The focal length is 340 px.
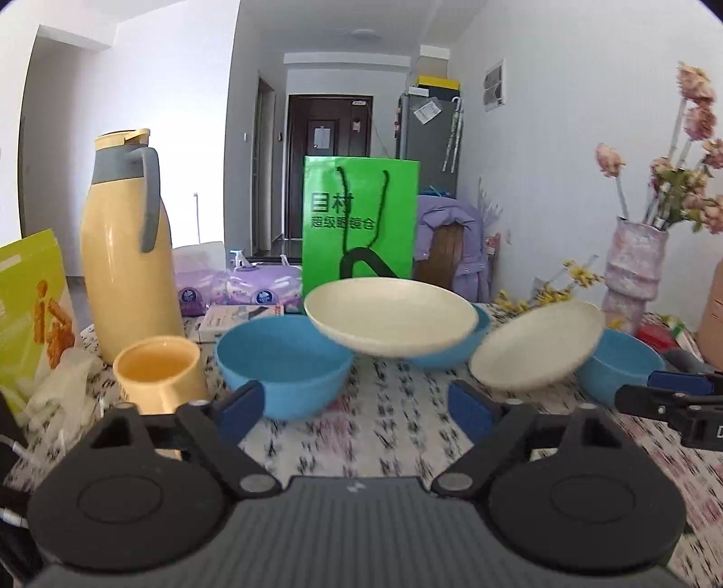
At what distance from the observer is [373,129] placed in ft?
14.036

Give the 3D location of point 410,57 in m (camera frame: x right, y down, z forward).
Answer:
(0.684, -3.179, 3.533)

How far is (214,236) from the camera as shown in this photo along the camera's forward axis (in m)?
2.571

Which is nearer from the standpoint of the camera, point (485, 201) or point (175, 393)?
point (175, 393)

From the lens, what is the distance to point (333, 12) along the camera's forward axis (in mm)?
2388

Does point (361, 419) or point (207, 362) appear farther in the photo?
point (207, 362)

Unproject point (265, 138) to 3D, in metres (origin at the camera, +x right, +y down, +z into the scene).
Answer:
(-1.093, -1.946, 3.593)

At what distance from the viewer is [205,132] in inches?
88.51

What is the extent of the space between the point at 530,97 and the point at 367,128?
126.34 inches

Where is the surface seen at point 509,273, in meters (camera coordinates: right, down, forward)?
(0.891, -0.165, 1.836)

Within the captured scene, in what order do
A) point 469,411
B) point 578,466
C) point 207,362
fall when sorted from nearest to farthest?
point 578,466, point 469,411, point 207,362

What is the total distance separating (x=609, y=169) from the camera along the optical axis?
481 mm

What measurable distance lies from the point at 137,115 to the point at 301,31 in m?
2.008

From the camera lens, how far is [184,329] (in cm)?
46.5

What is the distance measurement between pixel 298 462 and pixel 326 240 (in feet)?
1.075

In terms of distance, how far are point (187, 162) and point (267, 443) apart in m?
2.721

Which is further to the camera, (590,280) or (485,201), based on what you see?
(485,201)

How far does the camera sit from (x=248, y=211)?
321.0 centimetres

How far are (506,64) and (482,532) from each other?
2.466 meters

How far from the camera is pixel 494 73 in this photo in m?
1.838

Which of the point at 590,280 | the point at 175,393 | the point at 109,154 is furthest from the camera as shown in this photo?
the point at 590,280

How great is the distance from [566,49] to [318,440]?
1.802 metres

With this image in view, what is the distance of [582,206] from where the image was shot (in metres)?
1.150
